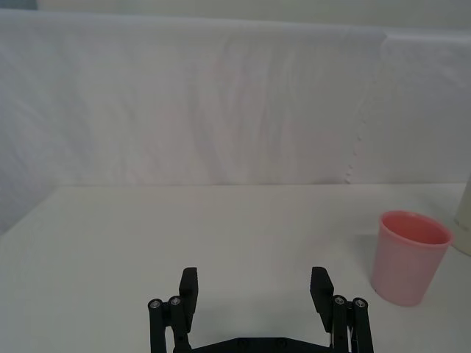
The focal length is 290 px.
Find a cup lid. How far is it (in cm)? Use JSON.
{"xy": [409, 256], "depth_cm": 29.9}
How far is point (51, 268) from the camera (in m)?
0.364
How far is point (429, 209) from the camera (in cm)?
54.3
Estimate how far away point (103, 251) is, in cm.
39.6
